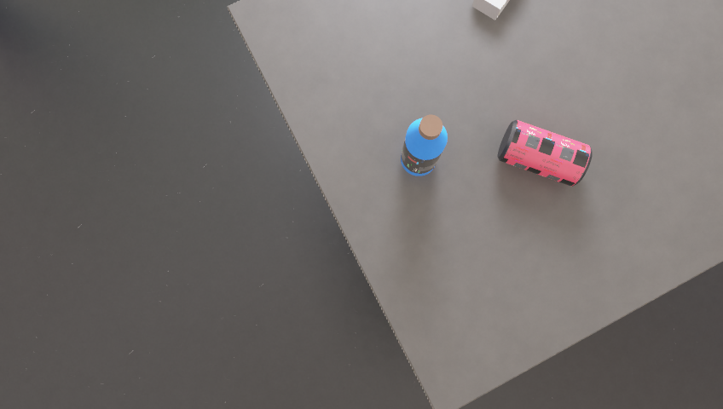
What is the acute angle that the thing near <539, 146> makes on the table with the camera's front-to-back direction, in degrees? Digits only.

69

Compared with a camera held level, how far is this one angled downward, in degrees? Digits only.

78

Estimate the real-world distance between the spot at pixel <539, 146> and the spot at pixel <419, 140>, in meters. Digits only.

0.191

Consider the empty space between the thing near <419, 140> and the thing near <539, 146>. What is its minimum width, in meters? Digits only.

0.090

